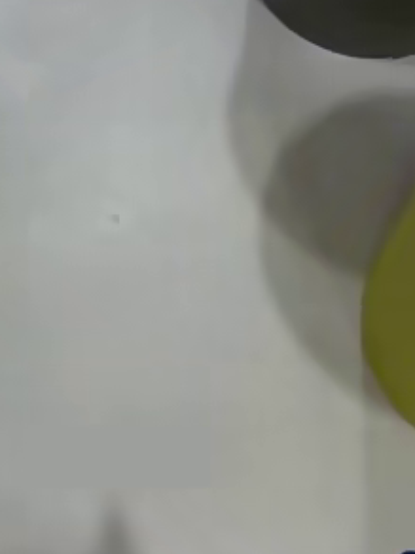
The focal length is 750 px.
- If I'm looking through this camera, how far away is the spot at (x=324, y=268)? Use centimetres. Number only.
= 46
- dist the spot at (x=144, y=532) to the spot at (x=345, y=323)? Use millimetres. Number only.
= 168
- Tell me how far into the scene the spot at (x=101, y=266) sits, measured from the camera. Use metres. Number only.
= 0.44
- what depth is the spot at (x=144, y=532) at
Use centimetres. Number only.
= 37
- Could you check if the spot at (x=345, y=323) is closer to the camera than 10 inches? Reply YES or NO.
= NO
